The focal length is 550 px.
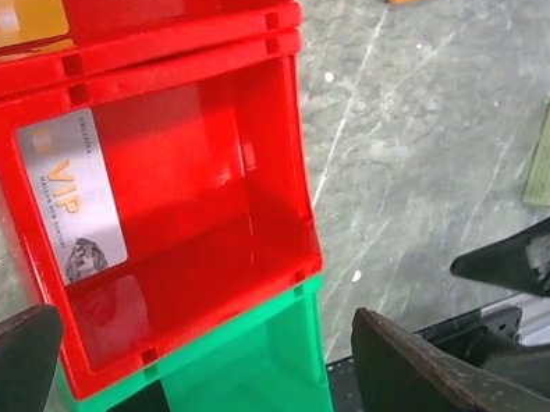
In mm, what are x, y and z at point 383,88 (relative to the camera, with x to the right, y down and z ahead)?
(78, -85, 415)

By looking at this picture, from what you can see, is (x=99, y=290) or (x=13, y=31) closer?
(x=13, y=31)

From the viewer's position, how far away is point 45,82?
0.177m

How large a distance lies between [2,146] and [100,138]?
103 millimetres

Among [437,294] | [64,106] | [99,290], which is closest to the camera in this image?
[64,106]

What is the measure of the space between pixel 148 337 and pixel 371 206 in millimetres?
250

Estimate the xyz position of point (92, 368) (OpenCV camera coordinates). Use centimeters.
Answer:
(-7.4, 6.6, 21.2)

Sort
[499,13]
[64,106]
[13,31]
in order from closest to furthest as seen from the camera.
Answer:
[64,106] < [13,31] < [499,13]

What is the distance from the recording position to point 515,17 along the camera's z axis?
1.690ft

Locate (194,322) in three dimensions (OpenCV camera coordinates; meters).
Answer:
(-0.036, 0.052, 0.239)

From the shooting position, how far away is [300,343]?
0.340 metres

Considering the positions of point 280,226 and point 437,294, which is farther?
point 437,294

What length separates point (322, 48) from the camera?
1.201ft

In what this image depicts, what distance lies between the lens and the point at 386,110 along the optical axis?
1.386 feet

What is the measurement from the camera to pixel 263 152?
31.7cm

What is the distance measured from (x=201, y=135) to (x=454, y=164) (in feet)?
0.903

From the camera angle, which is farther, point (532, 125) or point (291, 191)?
point (532, 125)

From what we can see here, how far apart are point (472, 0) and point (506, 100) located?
0.114 meters

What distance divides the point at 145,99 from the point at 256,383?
0.674 ft

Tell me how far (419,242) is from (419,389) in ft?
1.339

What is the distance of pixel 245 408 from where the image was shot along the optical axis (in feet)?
1.149

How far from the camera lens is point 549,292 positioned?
1.290 feet

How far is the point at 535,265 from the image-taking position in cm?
38.2
